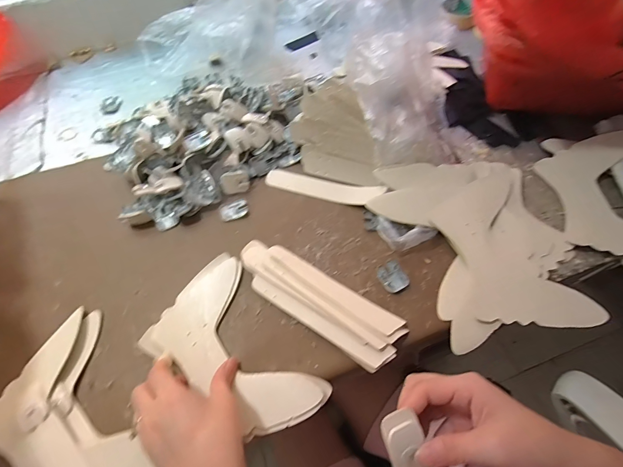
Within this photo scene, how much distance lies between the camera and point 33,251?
460 mm

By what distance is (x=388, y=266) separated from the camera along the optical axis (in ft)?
1.383

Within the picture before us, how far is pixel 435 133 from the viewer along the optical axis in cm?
51.2

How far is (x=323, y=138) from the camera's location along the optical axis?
492 millimetres

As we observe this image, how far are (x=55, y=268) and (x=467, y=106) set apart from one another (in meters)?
0.680

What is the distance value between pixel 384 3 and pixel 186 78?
414mm

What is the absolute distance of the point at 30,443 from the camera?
1.079 feet

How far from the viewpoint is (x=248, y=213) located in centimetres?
47.8

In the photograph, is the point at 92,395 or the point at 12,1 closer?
the point at 92,395

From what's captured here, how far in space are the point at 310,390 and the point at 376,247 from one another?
19.5 centimetres

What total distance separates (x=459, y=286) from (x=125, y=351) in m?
0.407

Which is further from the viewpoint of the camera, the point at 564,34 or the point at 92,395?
the point at 564,34

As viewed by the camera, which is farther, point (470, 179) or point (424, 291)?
point (470, 179)

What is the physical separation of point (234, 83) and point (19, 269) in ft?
1.472

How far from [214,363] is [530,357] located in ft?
3.558

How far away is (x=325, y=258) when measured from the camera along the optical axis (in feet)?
1.432

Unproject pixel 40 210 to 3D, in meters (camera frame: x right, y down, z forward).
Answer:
(-0.411, -0.035, 0.497)

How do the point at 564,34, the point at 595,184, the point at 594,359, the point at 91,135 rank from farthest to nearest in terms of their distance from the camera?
the point at 594,359 → the point at 91,135 → the point at 595,184 → the point at 564,34

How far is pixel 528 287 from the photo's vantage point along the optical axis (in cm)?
39.2

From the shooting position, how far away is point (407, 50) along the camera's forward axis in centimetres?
46.8

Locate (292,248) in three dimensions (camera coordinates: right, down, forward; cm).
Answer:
(-2.6, 2.0, 44.6)

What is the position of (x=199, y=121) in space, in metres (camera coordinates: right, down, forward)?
(-0.183, -0.183, 0.534)

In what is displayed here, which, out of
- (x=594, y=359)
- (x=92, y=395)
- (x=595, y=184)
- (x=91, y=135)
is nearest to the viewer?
(x=92, y=395)
